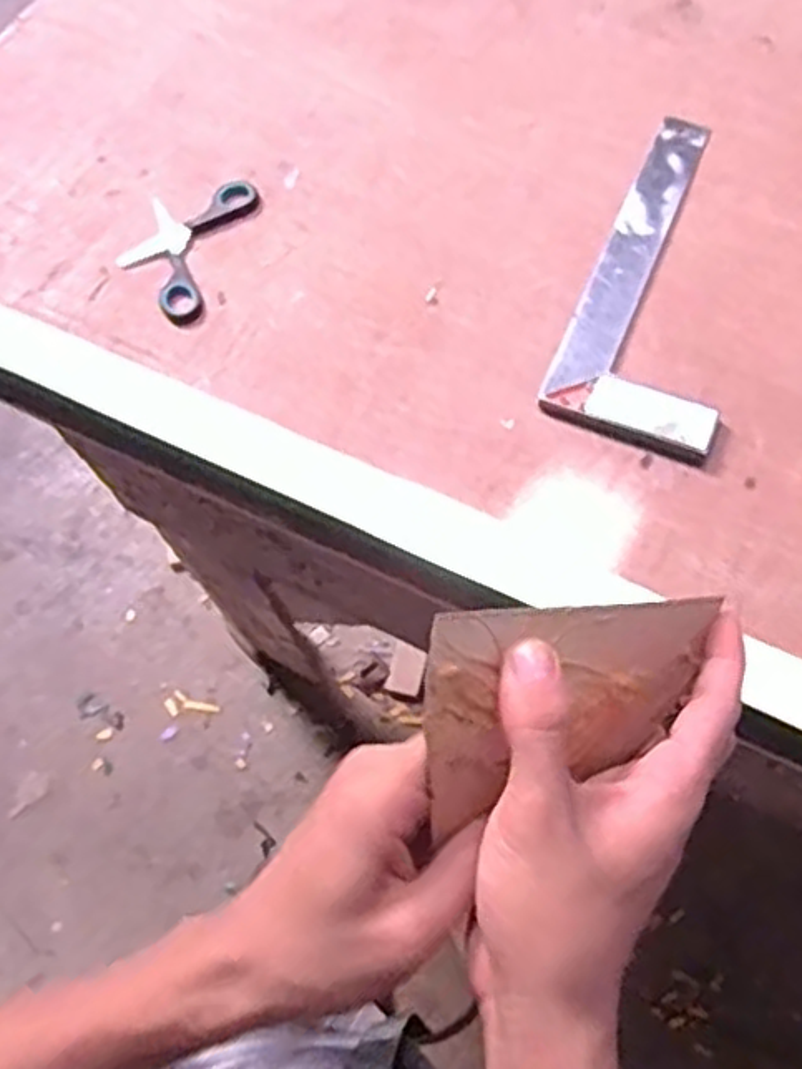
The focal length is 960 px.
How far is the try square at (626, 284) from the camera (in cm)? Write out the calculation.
Edges: (709, 131), (604, 433)
Real span across the view ≈ 24.4 cm
Apparent span = √((709 − 604)² + (433 − 131)²) = 320 px
Distance from the camera = focal length × real span ÷ apparent span = 960 × 24.4 ÷ 320 = 73.2 cm
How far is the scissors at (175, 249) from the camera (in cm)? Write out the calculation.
Edges: (246, 180), (171, 322)
Real span across the view ≈ 12.5 cm
Apparent span = √((246 − 171)² + (322 − 180)²) = 161 px
Distance from the camera = focal length × real span ÷ apparent span = 960 × 12.5 ÷ 161 = 74.5 cm
